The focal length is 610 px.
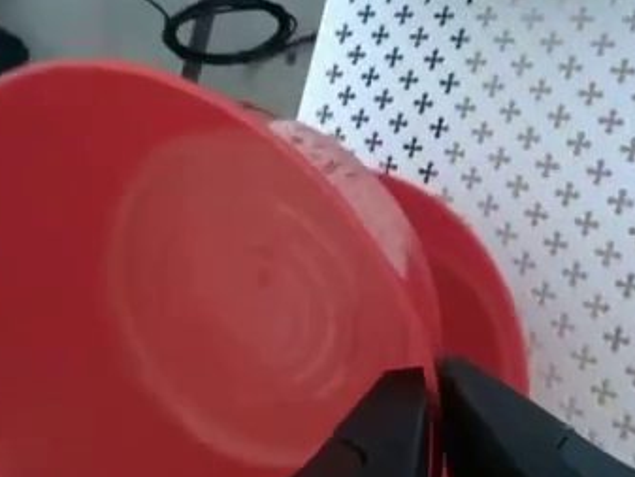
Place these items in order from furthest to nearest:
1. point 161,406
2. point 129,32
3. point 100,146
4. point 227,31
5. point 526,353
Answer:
point 129,32
point 227,31
point 526,353
point 161,406
point 100,146

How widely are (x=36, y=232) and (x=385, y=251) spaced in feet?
0.282

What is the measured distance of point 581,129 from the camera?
7.30 inches

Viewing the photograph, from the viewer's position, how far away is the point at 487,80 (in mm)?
206

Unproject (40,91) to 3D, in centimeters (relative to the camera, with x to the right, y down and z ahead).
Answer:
(-5.1, -2.7, 11.9)

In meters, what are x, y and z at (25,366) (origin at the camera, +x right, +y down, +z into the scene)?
(-0.068, 0.030, 0.148)

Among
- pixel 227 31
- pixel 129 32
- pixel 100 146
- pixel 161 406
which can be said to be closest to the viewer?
pixel 100 146

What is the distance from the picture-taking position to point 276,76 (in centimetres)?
141.0

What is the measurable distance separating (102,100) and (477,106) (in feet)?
0.420

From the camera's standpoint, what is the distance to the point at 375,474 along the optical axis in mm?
64

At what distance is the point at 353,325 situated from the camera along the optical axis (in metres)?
0.134

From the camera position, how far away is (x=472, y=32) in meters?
0.211

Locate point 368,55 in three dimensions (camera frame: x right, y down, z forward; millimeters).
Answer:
(20, -69, 233)

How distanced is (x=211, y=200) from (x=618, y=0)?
5.55 inches

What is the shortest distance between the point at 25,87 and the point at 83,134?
1.6 centimetres

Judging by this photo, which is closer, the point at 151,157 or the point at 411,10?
the point at 151,157

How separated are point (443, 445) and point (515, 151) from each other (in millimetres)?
125

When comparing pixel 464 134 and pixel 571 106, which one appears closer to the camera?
pixel 571 106

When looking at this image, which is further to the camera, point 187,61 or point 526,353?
point 187,61

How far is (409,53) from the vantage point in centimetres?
22.4

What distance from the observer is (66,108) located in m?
0.124

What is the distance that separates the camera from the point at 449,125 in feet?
0.696
